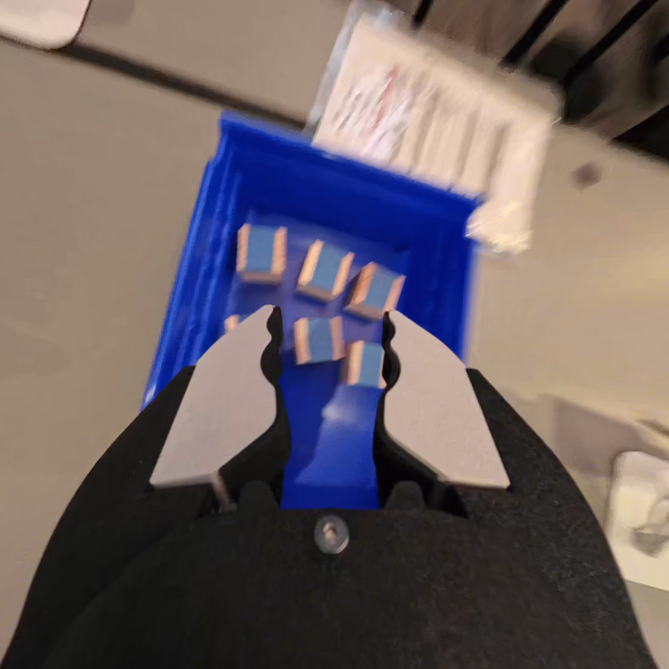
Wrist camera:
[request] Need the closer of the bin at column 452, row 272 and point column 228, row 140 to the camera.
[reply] Point column 228, row 140
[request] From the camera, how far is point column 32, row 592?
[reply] 4 cm
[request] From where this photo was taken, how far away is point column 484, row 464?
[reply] 6 cm
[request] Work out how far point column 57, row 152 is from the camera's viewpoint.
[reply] 27 cm
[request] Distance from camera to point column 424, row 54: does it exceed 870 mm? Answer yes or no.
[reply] No
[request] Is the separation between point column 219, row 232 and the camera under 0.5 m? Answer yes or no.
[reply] Yes
